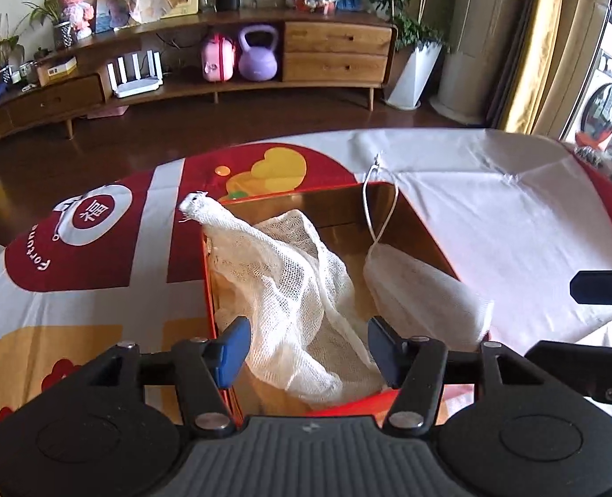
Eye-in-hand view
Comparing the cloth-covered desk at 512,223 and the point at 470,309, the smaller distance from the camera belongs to the point at 470,309.
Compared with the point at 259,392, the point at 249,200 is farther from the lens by 5.5 cm.
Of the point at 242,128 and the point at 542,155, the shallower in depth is the point at 542,155.
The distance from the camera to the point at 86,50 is 106.3 cm.
